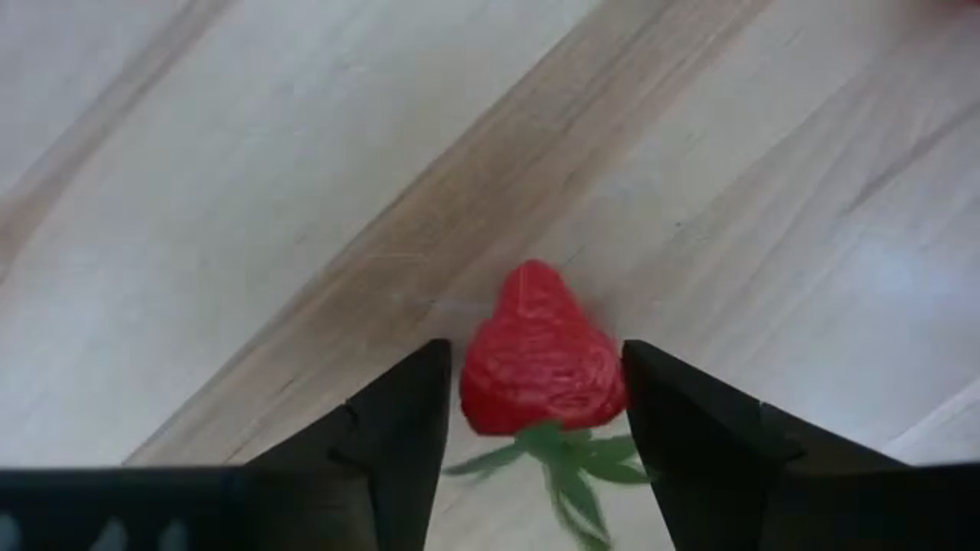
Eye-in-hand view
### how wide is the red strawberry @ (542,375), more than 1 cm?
Yes.

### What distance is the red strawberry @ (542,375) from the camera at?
3.0 in or so.

